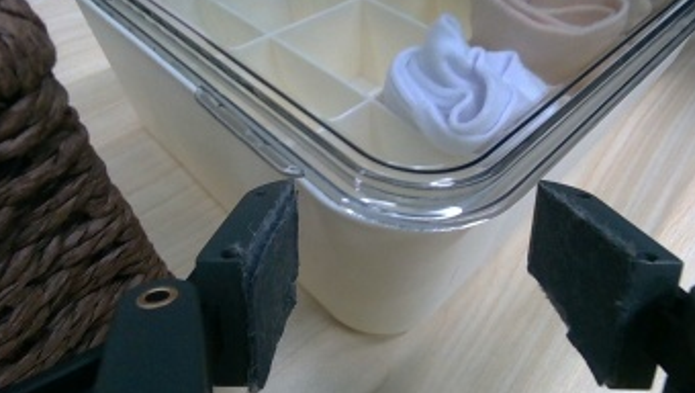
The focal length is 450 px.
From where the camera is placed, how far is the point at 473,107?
0.14m

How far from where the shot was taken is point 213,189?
0.638 feet

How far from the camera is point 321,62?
0.724 ft

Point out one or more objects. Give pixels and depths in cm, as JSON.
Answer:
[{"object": "beige rolled cloth", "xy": [544, 15], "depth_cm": 16.9}, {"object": "white rolled cloth", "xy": [458, 93], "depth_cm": 14.3}]

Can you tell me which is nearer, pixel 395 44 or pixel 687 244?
pixel 687 244

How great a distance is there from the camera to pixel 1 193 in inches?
2.74

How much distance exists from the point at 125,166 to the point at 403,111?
139mm

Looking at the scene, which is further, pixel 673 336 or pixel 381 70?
pixel 381 70

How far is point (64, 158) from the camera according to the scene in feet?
0.24

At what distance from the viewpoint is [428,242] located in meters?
0.11

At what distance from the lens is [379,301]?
0.457 feet

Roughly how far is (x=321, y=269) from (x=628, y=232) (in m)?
0.08

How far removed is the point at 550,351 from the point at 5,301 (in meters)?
0.15

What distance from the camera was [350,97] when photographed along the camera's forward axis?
0.619 ft

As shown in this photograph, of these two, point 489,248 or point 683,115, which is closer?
point 489,248

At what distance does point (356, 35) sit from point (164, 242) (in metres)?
0.14

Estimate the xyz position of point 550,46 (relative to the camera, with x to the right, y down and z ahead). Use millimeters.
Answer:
(79, -58, 165)

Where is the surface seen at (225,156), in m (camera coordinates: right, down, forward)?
(-0.042, -0.014, 0.158)
